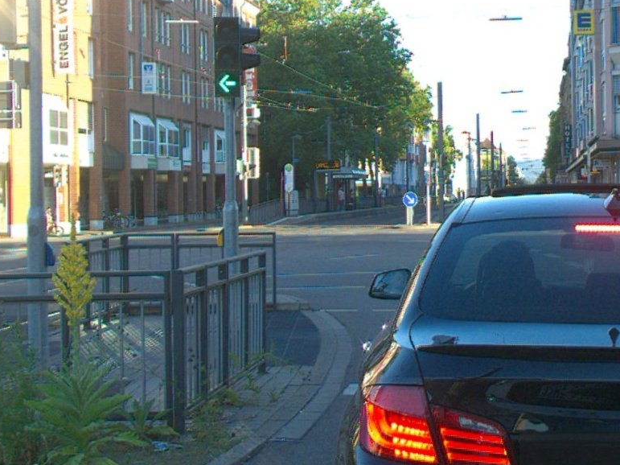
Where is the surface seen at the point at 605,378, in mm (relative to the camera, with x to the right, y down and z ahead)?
(740, 352, 3221)

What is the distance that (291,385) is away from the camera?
9.68 m

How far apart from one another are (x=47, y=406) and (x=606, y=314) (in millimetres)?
3724

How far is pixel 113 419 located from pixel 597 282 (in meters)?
4.81

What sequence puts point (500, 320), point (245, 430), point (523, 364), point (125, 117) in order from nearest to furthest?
point (523, 364) < point (500, 320) < point (245, 430) < point (125, 117)

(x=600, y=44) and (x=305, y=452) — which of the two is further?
(x=600, y=44)

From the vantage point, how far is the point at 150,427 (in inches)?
315

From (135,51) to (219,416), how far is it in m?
71.7

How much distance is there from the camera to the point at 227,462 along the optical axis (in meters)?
7.13

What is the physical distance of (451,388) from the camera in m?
3.36

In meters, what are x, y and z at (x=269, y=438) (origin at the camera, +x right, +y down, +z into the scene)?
(-0.23, 1.17, 7.87)

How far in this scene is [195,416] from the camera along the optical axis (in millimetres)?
8603

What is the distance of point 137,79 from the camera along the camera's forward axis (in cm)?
7882

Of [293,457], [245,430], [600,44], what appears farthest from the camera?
[600,44]

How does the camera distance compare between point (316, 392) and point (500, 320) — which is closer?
point (500, 320)

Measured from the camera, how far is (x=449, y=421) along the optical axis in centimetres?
342

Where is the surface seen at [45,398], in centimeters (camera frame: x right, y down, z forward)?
(-138, 83, 712)

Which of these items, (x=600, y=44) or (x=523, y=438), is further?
(x=600, y=44)

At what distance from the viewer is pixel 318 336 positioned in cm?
1306

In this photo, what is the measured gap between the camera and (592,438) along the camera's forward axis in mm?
3297

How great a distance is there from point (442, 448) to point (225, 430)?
4.55m

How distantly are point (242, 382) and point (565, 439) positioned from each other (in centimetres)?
685

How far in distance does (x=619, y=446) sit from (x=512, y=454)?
0.95 feet
